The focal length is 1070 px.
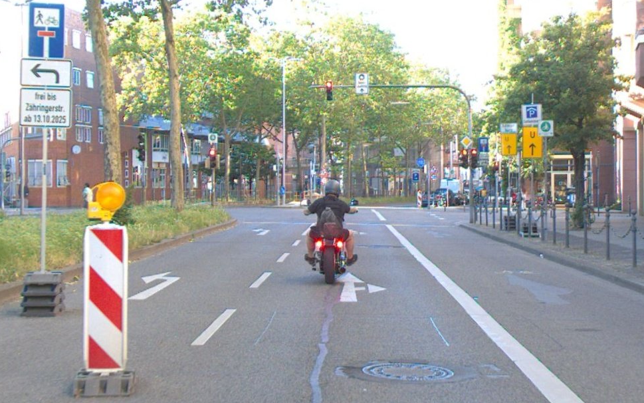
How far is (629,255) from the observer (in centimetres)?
2342

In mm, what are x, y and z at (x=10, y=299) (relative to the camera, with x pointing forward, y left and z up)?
(14530, 4073, -1227)

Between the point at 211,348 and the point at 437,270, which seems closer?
the point at 211,348

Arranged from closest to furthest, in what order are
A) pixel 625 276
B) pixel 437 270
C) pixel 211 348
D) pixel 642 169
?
pixel 211 348
pixel 625 276
pixel 437 270
pixel 642 169

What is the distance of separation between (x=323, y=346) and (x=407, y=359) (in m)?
1.09

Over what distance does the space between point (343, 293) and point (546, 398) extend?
8372mm

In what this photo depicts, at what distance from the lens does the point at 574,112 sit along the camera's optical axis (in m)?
35.4

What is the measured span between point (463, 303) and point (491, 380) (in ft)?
20.3

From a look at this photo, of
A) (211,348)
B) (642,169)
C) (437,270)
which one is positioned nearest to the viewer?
(211,348)

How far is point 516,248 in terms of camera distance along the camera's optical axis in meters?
29.2

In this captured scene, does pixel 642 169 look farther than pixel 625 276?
Yes

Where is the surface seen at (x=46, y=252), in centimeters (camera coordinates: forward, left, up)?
(1831, 455, -81)

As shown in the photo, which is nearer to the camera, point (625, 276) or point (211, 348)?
point (211, 348)

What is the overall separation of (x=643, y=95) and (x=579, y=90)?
35.8 ft

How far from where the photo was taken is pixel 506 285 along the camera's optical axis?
1762 centimetres

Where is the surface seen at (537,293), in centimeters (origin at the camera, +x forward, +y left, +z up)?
(1643, -334, -136)

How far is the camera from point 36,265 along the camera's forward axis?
17681 mm

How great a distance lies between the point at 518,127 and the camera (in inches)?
1444

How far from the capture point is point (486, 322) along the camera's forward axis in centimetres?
1272

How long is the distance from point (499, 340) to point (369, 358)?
6.21ft

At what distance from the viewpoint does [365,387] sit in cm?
855

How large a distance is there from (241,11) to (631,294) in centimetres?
2710

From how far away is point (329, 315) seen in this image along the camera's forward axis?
13.3 meters
